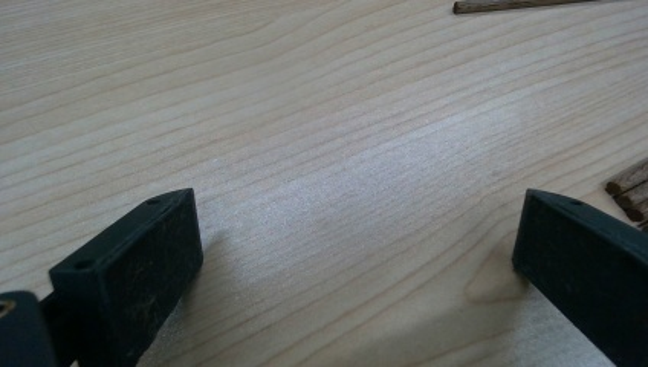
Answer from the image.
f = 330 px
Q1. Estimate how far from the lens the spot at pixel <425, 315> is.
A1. 11.2 centimetres

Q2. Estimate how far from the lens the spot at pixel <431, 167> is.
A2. 14.2 centimetres

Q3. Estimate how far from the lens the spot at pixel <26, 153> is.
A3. 12.8 centimetres

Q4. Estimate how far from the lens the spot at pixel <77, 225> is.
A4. 12.0 centimetres

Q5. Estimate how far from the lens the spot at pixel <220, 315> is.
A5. 10.0 centimetres

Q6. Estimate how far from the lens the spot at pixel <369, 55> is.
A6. 16.3 centimetres

